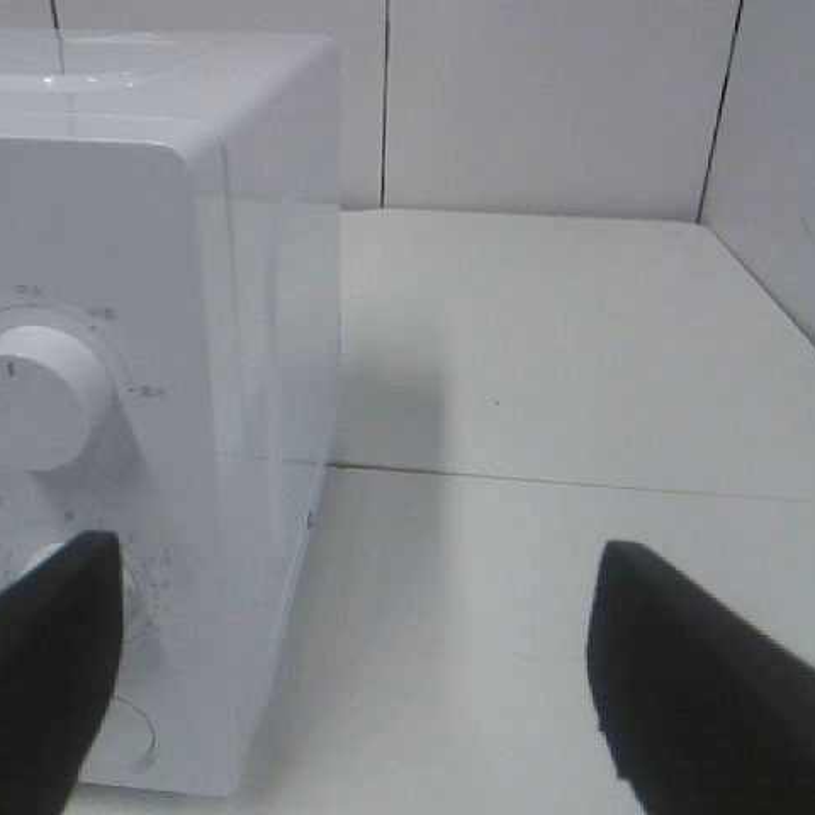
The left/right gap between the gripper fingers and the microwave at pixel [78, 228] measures 7.0 cm left.
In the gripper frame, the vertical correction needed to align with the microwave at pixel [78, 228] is 3.0 cm up.
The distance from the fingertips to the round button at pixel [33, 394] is 13.9 cm.
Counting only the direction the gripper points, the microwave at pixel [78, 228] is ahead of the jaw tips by 11.7 cm.
